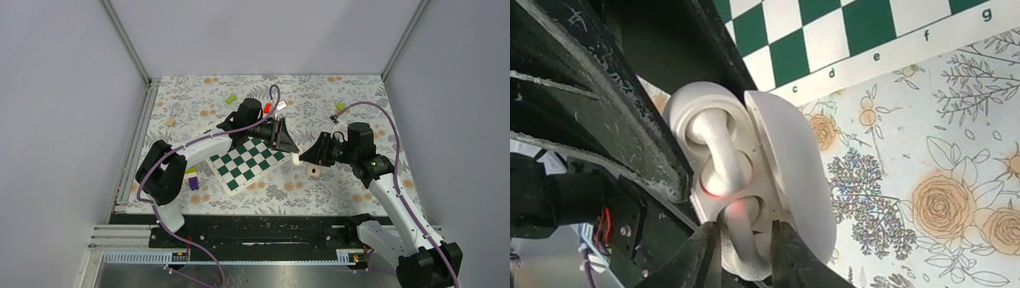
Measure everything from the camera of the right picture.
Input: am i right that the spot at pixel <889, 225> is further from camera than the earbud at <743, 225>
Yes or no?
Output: yes
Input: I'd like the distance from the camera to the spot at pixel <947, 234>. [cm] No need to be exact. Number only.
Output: 30
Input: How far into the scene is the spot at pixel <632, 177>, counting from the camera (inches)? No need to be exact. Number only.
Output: 6
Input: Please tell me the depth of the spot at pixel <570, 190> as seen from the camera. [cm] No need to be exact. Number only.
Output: 57
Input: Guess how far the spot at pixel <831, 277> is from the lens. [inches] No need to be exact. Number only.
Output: 4
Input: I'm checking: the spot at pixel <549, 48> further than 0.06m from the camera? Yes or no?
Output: yes
